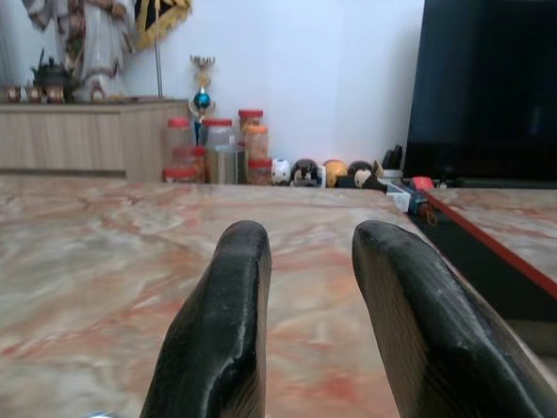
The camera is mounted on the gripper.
Prompt: Would the spot at pixel (535, 230) be more than 30 centimeters from the camera in this shot?
Response: yes

Prompt: Would the spot at pixel (502, 235) be more than 40 centimeters from the camera in this shot?
Response: yes

Prompt: Would the spot at pixel (137, 378) be more than 50 centimeters from the camera in this shot?
Response: no

Prompt: Would the spot at pixel (38, 94) be more than 150 centimeters from the camera in this shot?
Response: no

